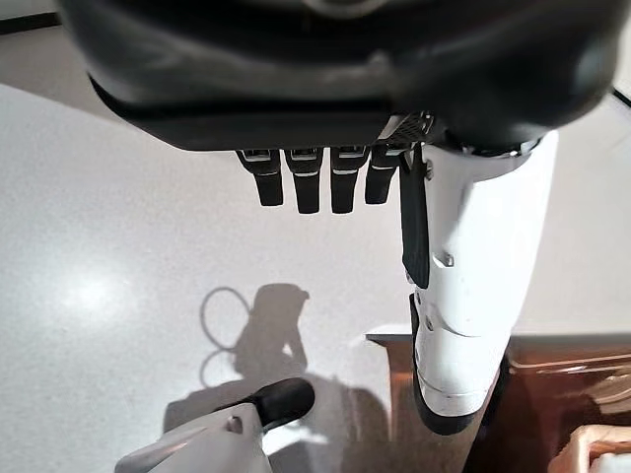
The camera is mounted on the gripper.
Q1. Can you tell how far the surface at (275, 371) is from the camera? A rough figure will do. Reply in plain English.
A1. 0.59 meters, roughly.

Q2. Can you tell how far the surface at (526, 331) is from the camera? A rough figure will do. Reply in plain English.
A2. 0.74 meters, roughly.

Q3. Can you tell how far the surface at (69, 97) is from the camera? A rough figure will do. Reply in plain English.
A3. 0.77 meters, roughly.

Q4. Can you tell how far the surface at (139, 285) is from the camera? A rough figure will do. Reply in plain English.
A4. 0.61 meters, roughly.

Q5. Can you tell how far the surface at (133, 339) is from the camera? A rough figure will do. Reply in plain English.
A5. 0.57 meters, roughly.

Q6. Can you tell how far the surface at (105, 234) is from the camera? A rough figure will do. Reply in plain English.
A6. 0.64 meters, roughly.

